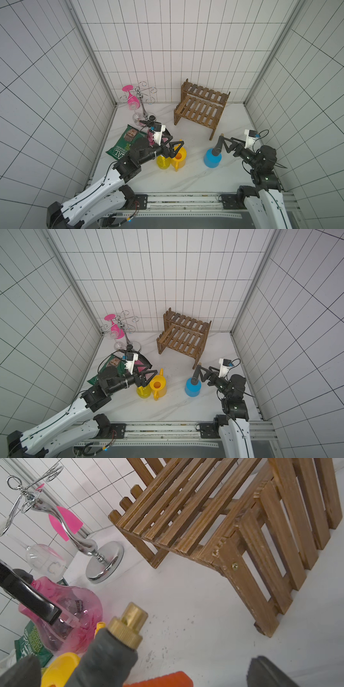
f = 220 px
Q: What's the lateral misalignment of the pink pump sprayer seen at (75,615) relative to the jaws?
A: Close to 15.8 centimetres left.
Q: What forward advance puts the fingertips level with the pink pump sprayer seen at (75,615)?
A: Roughly 30.0 centimetres.
